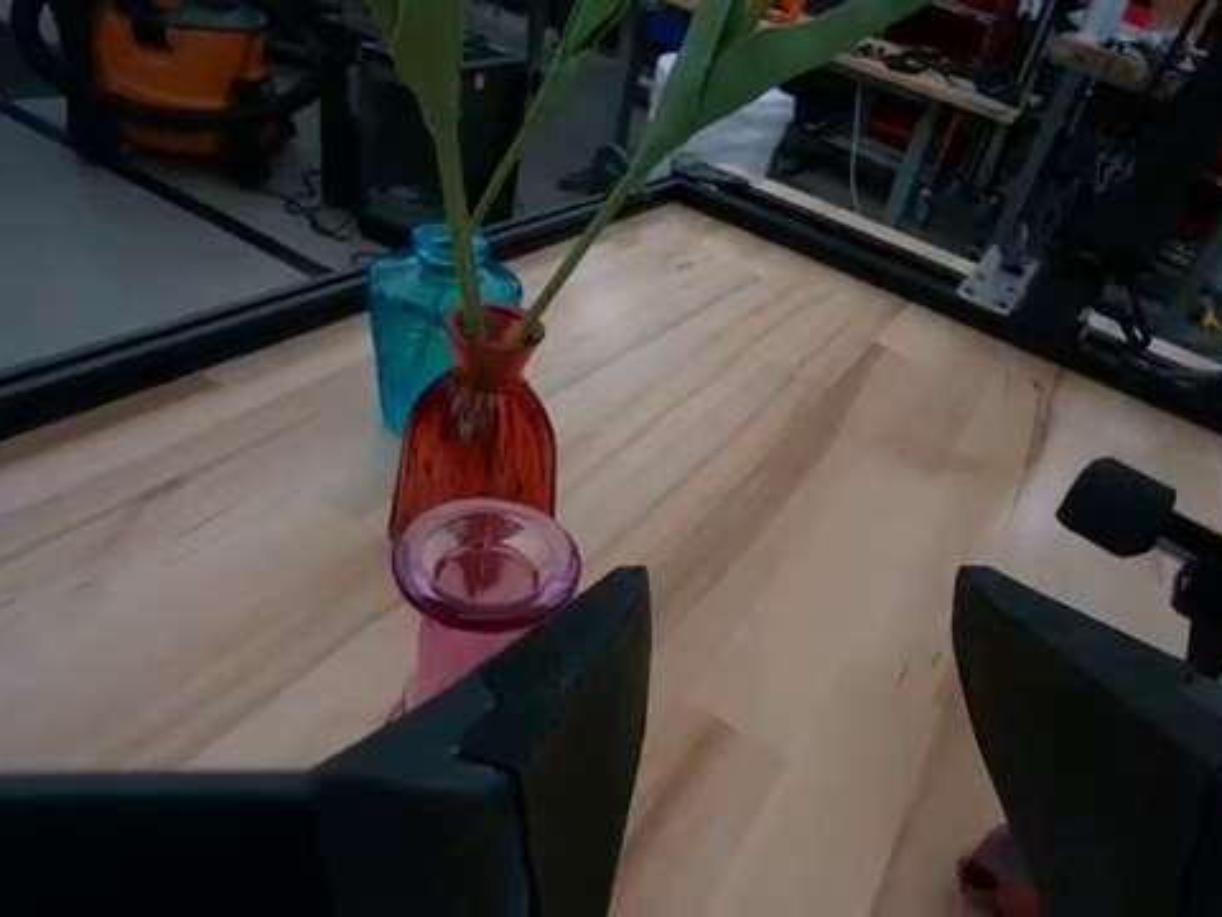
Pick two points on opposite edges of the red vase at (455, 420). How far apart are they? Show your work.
Real size ≈ 5.4 cm
Endpoints: (406, 427), (544, 408)
Apparent size = √((544 - 406)² + (427 - 408)²) = 139 px
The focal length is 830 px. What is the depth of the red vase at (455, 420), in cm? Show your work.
Depth = focal length × real size / apparent size = 830 × 5.4 / 139 = 32.2 cm
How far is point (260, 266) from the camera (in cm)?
210.3
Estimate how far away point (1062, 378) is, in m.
0.693
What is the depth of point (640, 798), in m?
0.285
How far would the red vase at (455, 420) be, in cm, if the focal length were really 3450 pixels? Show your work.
Depth = focal length × real size / apparent size = 3450 × 5.4 / 139 = 134.0 cm
